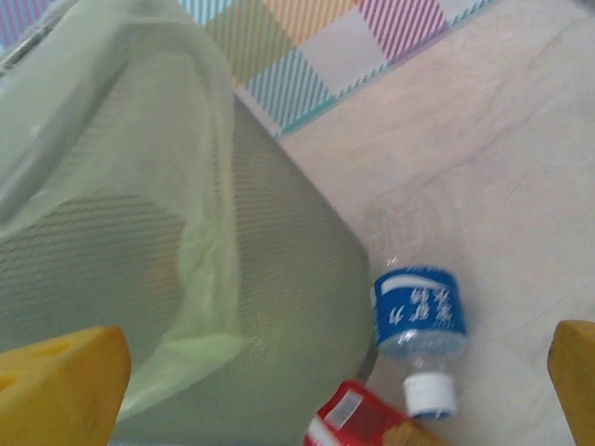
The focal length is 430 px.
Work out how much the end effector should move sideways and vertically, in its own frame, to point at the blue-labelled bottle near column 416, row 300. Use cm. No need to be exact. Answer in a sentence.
In gripper coordinates, pointing the fingers straight at the blue-labelled bottle near column 416, row 300 calls for a shift of 5 cm to the right and 12 cm down.
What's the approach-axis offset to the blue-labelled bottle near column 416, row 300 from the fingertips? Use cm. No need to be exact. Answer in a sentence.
Along the tool axis, the blue-labelled bottle near column 416, row 300 sits beyond the tool tip by 15 cm.
